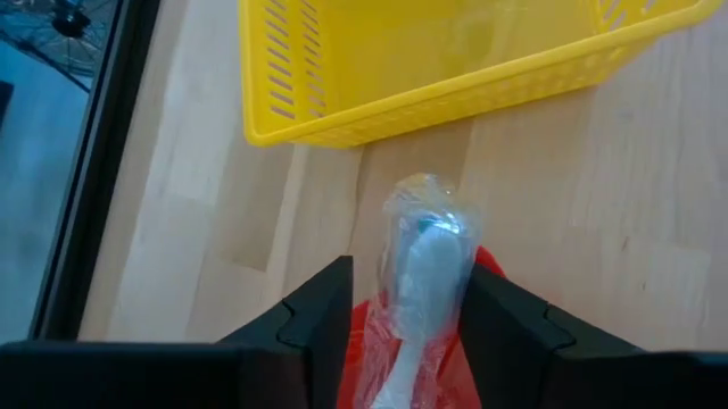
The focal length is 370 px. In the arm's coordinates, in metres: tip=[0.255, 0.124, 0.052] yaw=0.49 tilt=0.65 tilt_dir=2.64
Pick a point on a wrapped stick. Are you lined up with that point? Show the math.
Wrapped stick: at (423, 273)
Going straight down, the gripper lands at: (401, 272)
Error right in the picture ≈ 0.009 m
Error up in the picture ≈ 0.000 m
Picture right, in the arm's axes = (cos(yaw), sin(yaw)) = (cos(0.49), sin(0.49)) = (0.882, 0.471)
Picture up, in the arm's axes = (-sin(yaw), cos(yaw)) = (-0.471, 0.882)
Move = error right · picture right + error up · picture up = 0.009 · (0.882, 0.471) + 0.000 · (-0.471, 0.882) = (0.008, 0.004) m
Target = tip + move = (0.255, 0.124) + (0.008, 0.004) = (0.263, 0.128) m
Length of the move = √(0.008² + 0.004²) = 0.009 m
Lined up (within 0.02 m)? 0.009 < 0.02, so yes
